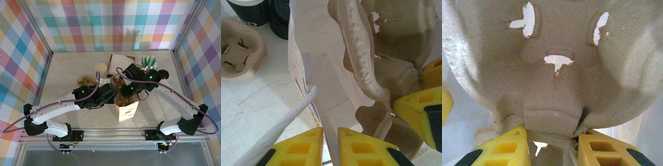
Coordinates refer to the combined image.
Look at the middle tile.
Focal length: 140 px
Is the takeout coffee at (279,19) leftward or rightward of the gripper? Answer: Left
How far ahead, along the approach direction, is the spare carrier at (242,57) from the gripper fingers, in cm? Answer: 20.9 centimetres
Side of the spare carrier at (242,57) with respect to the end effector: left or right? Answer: Left
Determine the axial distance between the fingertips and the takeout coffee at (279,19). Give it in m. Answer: 0.244 metres
